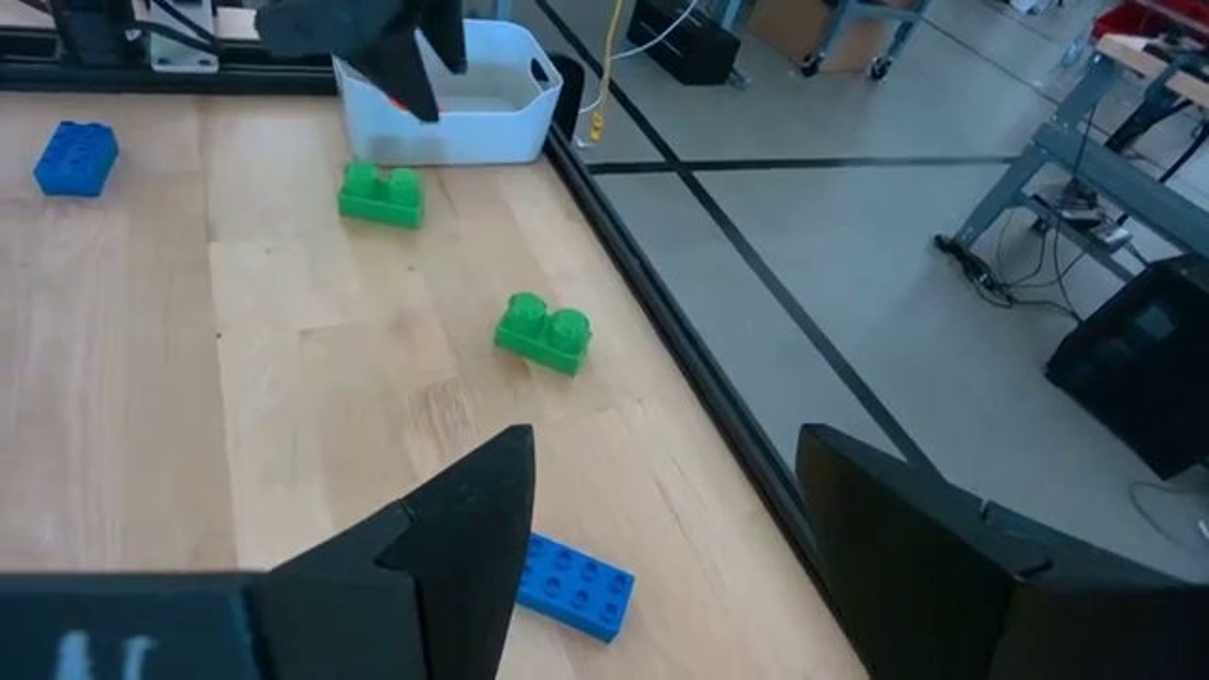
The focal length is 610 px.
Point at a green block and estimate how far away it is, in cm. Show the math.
Position in the image: (548, 337)
Edge pixels: (503, 316), (586, 348)
Span in the image = sqrt((586 - 503)^2 + (348 - 316)^2) = 89 px
Actual span: about 6.1 cm
Depth = focal length * actual span / span in the image = 610 * 6.1 / 89 = 41.8 cm
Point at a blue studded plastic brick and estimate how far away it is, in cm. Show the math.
Position in the image: (577, 588)
Edge pixels: (559, 619), (587, 555)
Span in the image = sqrt((587 - 559)^2 + (619 - 555)^2) = 70 px
Actual span: about 3.4 cm
Depth = focal length * actual span / span in the image = 610 * 3.4 / 70 = 29.6 cm
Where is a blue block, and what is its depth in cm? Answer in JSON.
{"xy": [78, 159], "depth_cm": 43.1}
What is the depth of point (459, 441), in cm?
37.8
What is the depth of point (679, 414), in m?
0.432
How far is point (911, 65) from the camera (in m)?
3.904
